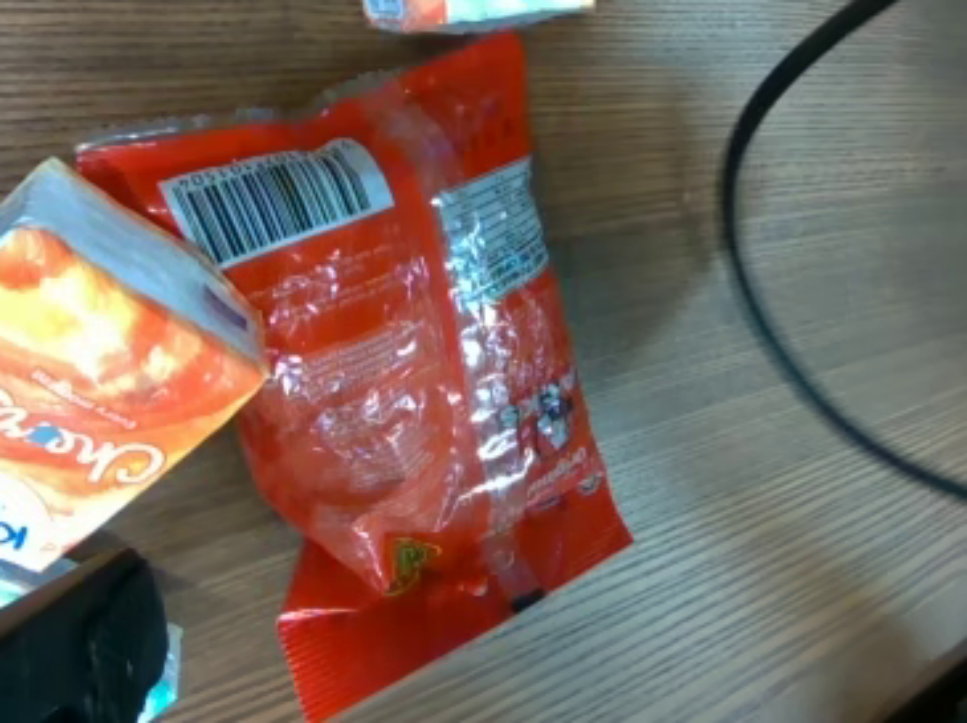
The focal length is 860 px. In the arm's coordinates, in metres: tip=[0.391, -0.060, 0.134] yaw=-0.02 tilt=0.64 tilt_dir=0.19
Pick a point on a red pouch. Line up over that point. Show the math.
Red pouch: pixel (358, 207)
Going straight down, the gripper lands at: (274, 307)
Error right in the picture: about 0.021 m
Error up in the picture: about 0.018 m
Picture right, in the arm's axes = (cos(yaw), sin(yaw)) = (cos(-0.02), sin(-0.02)) = (1.000, -0.020)
Picture up, in the arm's axes = (-sin(yaw), cos(yaw)) = (0.020, 1.000)
Move = error right * picture right + error up * picture up = 0.021 * (1.000, -0.020) + 0.018 * (0.020, 1.000) = (0.021, 0.018) m
Goal = tip + move = (0.391, -0.060) + (0.021, 0.018) = (0.412, -0.042) m
Distance to move = sqrt(0.021^2 + 0.018^2) = 0.028 m
Lined up to begin with (within 0.02 m)? 0.028 >= 0.02, so no
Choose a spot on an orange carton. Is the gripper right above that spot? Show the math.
Orange carton: pixel (56, 364)
Going straight down, the gripper lands at: (274, 307)
Error right in the picture: about -0.041 m
Error up in the picture: about 0.000 m
Picture right, in the arm's axes = (cos(yaw), sin(yaw)) = (cos(-0.02), sin(-0.02)) = (1.000, -0.020)
Picture up, in the arm's axes = (-sin(yaw), cos(yaw)) = (0.020, 1.000)
Move = error right * picture right + error up * picture up = -0.041 * (1.000, -0.020) + 0.000 * (0.020, 1.000) = (-0.041, 0.001) m
Goal = tip + move = (0.391, -0.060) + (-0.041, 0.001) = (0.350, -0.059) m
Distance to move = sqrt((-0.041)^2 + 0.001^2) = 0.041 m
Lined up (within 0.02 m)? 0.041 >= 0.02, so no
